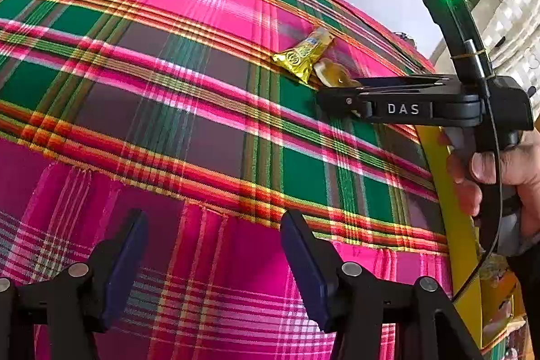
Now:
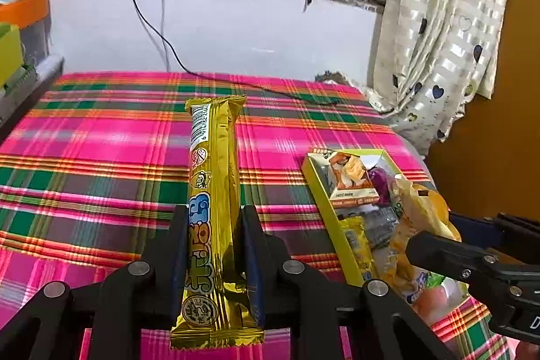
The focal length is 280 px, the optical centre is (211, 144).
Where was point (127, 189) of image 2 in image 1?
[232, 70]
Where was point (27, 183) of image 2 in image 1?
[52, 21]
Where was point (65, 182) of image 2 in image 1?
[123, 31]
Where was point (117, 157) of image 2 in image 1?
[211, 21]
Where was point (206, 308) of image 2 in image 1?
moved
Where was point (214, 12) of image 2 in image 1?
out of view
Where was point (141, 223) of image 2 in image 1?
[260, 131]
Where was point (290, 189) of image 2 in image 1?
[409, 144]
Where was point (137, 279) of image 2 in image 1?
on the gripper
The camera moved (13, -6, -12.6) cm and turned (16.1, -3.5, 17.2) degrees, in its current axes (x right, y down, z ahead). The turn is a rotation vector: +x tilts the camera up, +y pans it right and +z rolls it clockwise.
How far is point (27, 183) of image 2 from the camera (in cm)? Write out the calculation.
Same point in image 1: (52, 21)
Lens distortion: too large to triangulate
Depth by eye ~ 33.4 cm
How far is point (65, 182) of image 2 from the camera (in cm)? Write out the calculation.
Same point in image 1: (123, 31)
Lens distortion: too large to triangulate
Depth by eye ~ 34.4 cm
